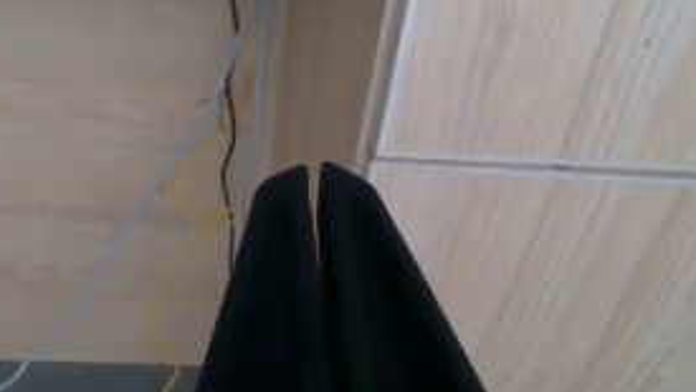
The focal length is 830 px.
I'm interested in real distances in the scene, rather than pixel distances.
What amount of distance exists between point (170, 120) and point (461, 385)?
905 millimetres

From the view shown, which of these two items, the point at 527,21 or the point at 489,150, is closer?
the point at 527,21

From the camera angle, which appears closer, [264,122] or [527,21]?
[527,21]

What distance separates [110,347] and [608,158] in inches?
36.24

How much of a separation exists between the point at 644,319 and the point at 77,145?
0.672 metres

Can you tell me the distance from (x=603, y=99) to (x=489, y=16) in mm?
76

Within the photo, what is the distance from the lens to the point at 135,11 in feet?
2.850

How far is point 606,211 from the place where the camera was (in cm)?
46.1

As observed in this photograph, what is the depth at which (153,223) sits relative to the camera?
1053 mm

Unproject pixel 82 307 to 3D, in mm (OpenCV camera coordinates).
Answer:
(-366, 154, 1135)

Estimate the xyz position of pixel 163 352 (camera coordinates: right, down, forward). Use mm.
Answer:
(-269, 229, 1211)

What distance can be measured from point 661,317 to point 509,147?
6.81 inches

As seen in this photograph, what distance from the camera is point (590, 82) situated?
406 mm

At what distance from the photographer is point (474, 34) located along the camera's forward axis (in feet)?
1.256

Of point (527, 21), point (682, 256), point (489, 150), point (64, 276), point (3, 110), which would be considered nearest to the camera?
point (527, 21)

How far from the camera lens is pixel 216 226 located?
106.8 cm

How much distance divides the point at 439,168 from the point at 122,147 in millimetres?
630

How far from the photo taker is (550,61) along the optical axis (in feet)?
1.300

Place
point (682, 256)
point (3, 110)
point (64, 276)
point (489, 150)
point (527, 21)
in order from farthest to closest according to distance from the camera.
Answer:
point (64, 276)
point (3, 110)
point (682, 256)
point (489, 150)
point (527, 21)

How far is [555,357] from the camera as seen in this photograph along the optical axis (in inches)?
21.24

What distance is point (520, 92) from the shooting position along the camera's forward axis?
40.5cm

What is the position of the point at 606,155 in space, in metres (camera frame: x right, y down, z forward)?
(0.126, -0.019, 0.435)

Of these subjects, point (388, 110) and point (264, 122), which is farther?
point (264, 122)
